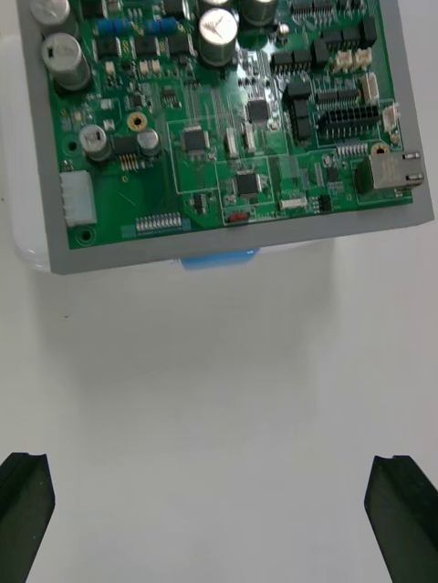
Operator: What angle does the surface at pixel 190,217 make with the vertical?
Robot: 89 deg
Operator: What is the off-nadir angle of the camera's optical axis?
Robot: 4 deg
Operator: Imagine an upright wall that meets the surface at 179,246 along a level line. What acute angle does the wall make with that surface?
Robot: 87 deg
